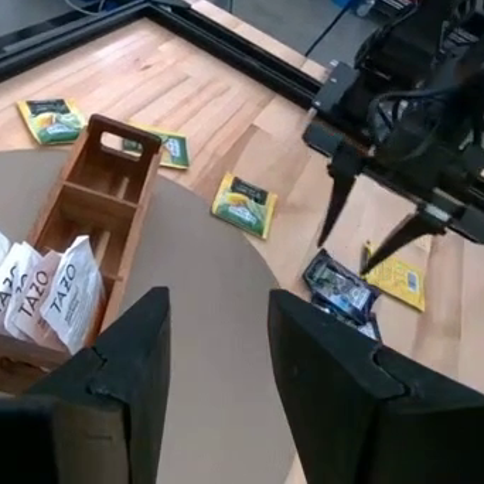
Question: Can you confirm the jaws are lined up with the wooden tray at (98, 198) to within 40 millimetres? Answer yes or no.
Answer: No.

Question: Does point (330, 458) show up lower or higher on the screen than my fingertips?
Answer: Lower.

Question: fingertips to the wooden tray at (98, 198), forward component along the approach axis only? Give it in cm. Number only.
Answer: 27.0

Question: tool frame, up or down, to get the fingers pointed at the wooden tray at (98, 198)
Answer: down

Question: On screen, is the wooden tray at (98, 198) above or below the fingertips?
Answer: Above.

